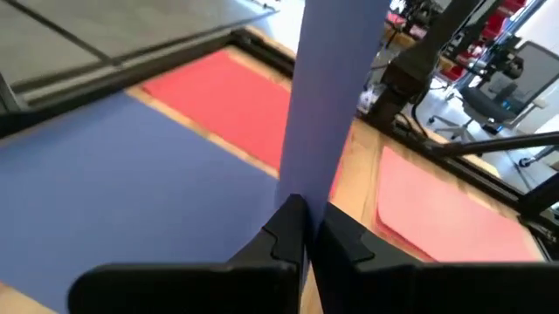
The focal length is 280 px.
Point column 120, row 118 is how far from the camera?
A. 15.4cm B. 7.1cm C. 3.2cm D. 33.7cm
D
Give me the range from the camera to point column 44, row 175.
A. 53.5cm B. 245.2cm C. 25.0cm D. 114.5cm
C
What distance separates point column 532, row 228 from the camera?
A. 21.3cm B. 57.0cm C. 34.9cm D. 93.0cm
B
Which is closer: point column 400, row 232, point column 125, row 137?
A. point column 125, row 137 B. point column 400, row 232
A
